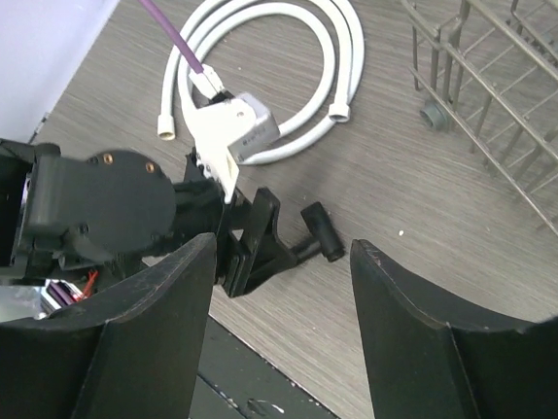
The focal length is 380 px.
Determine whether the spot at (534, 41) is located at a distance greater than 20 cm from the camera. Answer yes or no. yes
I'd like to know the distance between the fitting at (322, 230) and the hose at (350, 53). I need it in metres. I get 0.211 m.
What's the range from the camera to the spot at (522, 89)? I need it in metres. I'd say 0.378 m.
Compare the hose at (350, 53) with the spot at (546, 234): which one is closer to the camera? The spot at (546, 234) is closer to the camera.
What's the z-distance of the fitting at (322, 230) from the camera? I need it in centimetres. Looks like 39.6 cm.
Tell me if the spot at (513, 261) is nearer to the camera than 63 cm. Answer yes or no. yes
